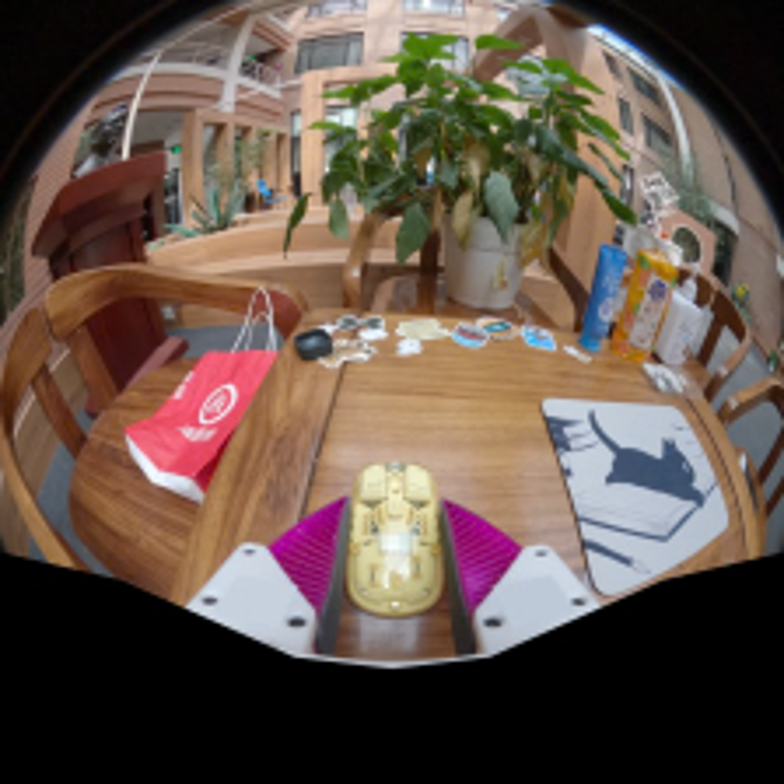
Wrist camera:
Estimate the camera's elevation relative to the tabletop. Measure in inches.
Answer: ~7.5 inches
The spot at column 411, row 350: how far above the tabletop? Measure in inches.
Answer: ~0.0 inches
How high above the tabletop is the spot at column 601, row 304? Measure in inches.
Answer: ~2.9 inches
